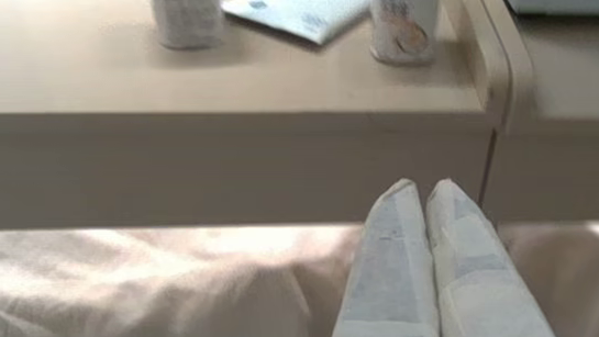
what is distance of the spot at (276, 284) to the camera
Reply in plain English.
In this image, the depth of the spot at (276, 284) is roughly 72.1 centimetres.

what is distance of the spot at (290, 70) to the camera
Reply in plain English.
In this image, the depth of the spot at (290, 70) is roughly 48.8 centimetres.

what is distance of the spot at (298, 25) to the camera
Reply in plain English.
In this image, the depth of the spot at (298, 25) is roughly 52.1 centimetres.

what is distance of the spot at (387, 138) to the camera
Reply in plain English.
In this image, the depth of the spot at (387, 138) is roughly 46.4 centimetres.

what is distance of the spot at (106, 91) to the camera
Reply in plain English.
In this image, the depth of the spot at (106, 91) is roughly 46.7 centimetres.

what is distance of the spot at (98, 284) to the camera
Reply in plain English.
In this image, the depth of the spot at (98, 284) is roughly 75.5 centimetres.

